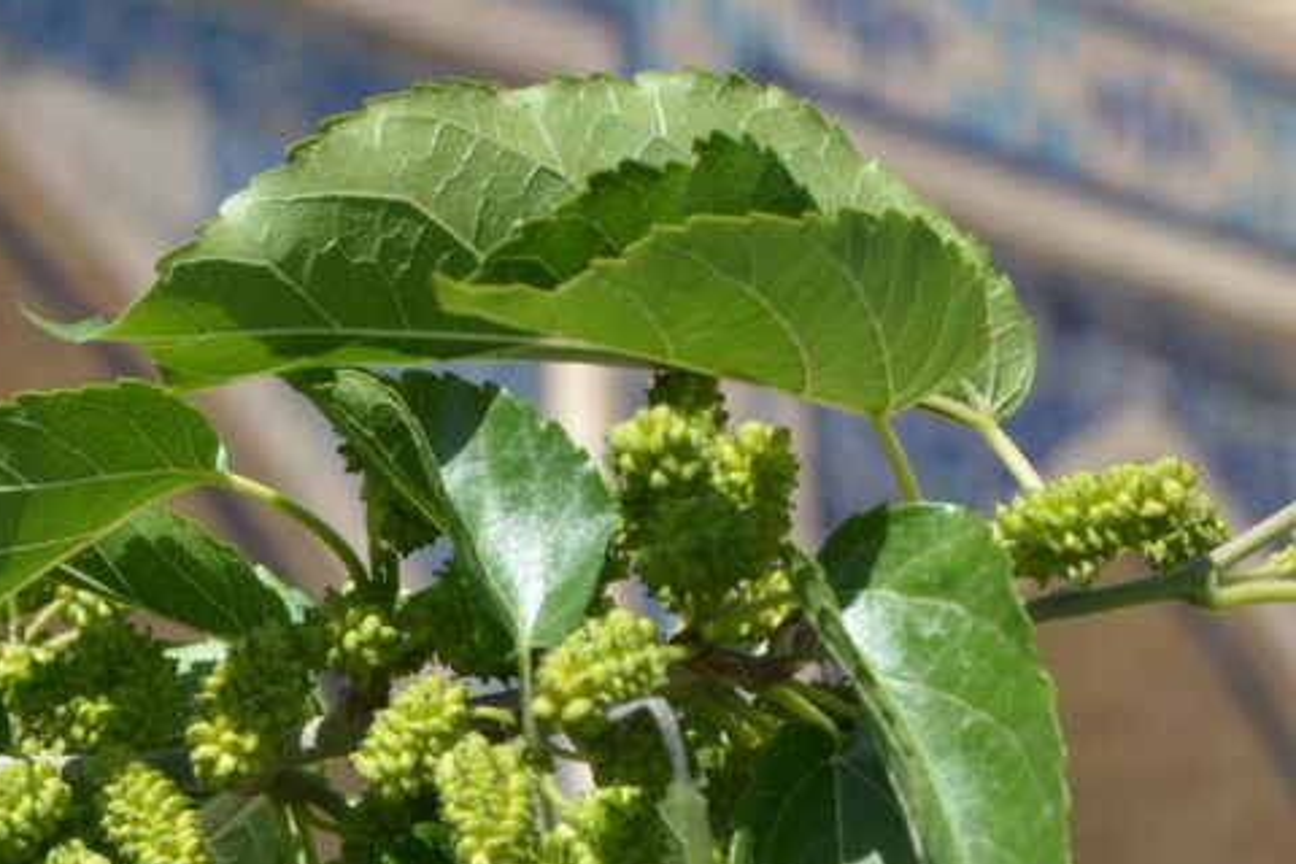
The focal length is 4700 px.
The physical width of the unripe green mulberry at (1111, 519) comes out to 9 mm.
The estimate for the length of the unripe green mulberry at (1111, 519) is 21 mm.
